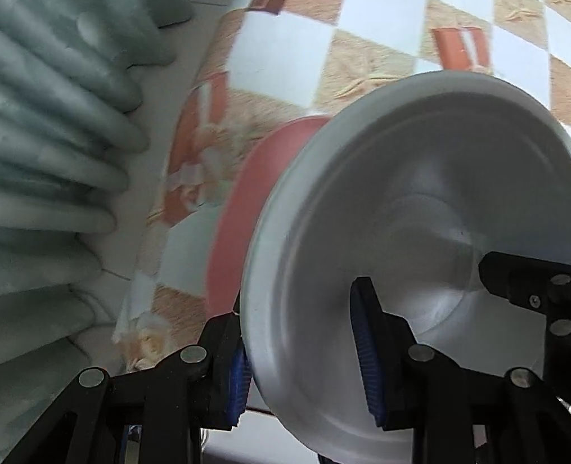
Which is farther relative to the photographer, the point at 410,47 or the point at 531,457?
the point at 410,47

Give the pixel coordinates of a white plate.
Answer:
[426, 223]

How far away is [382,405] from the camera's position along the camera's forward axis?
0.070m

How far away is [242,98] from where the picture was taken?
20.5cm

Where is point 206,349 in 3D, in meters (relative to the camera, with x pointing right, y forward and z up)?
(-0.021, 0.087, -0.031)

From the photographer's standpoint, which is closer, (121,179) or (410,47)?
(410,47)

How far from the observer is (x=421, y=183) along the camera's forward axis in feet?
0.414

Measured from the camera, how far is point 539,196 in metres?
0.109

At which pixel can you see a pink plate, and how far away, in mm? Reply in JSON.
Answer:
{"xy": [251, 201], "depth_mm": 175}

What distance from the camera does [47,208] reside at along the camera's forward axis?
1.755 feet

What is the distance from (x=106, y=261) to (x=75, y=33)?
529mm

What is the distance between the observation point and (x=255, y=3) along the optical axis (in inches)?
8.08

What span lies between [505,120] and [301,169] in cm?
7.6

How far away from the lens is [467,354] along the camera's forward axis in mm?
127

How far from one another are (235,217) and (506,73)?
23.4cm

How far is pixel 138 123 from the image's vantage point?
78.2 centimetres

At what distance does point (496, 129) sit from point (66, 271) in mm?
772

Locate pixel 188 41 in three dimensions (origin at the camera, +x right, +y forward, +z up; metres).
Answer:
(-0.262, 0.778, 0.488)

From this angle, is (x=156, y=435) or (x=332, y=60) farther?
(x=332, y=60)
